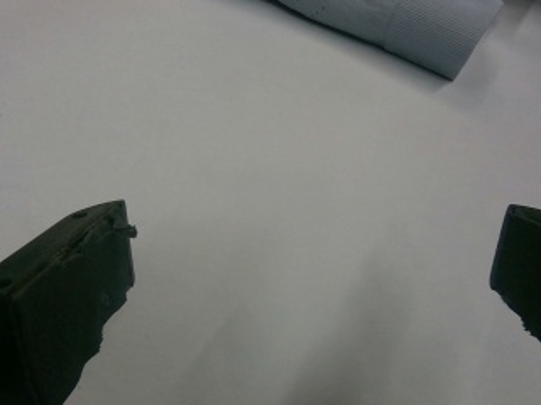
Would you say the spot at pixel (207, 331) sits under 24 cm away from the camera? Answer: Yep.
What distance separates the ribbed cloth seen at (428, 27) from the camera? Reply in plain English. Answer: The depth is 23.4 cm.
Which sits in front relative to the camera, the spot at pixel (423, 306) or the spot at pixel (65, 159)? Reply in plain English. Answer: It looks like the spot at pixel (423, 306) is nearer.
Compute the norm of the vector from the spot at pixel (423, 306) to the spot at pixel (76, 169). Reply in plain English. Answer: About 16.3 cm apart.
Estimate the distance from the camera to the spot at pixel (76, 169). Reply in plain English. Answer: That's 17.0 cm.
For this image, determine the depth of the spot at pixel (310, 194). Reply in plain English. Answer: Roughly 17.5 cm.
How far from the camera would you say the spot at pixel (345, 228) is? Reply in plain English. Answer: About 16.5 cm.
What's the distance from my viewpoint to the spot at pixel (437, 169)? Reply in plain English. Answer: Looks like 19.6 cm.
